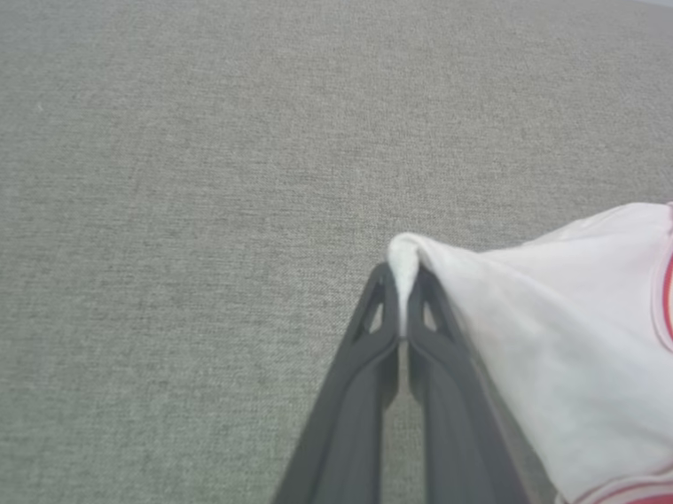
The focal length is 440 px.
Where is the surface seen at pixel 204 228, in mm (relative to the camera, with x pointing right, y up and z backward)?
(-53, 10, -190)

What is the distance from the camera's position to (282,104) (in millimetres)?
233

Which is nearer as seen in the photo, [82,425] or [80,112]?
[82,425]

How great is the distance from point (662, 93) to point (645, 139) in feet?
0.196

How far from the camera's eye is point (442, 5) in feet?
1.016

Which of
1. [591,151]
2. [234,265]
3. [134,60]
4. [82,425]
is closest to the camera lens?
[82,425]

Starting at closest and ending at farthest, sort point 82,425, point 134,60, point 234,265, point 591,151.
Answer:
1. point 82,425
2. point 234,265
3. point 591,151
4. point 134,60

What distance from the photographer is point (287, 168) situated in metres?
0.207

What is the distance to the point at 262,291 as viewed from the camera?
0.175 m

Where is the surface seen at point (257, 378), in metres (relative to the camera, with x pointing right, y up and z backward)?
(-0.027, -0.044, -0.159)

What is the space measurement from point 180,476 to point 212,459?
0.033 ft

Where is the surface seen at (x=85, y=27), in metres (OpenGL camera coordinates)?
(-0.149, 0.135, -0.280)

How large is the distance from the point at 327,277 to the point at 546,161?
0.128 meters

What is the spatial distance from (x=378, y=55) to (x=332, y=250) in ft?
0.479

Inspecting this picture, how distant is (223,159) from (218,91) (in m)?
0.051

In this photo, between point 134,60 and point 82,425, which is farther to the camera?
point 134,60

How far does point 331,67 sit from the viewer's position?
0.829 feet

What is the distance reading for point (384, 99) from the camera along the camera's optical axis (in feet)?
0.774

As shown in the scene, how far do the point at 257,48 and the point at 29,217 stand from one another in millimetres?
148

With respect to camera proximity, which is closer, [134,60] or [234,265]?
[234,265]

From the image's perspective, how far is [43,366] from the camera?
16.5 cm

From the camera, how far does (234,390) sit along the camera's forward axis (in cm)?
15.7

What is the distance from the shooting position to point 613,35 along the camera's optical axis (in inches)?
11.58
